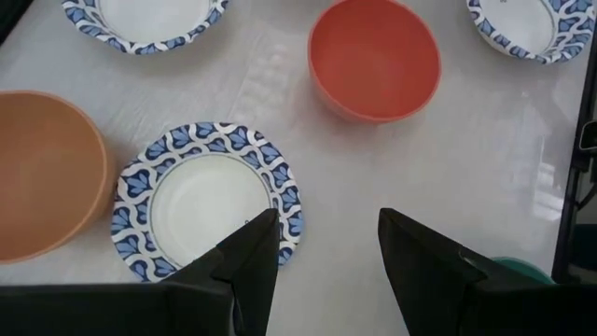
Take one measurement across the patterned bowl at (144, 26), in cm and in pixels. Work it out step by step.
Actual size: about 13.9 cm
Edge pixels: (76, 27), (209, 27)
Size in the image = 209 - 76 = 133 px
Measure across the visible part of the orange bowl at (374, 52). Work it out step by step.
Actual size: about 15.3 cm
Edge pixels: (309, 61), (439, 61)
Size in the image = 439 - 309 = 130 px
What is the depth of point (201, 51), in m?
0.385
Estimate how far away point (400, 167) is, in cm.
40.2
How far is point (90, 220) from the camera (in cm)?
27.7
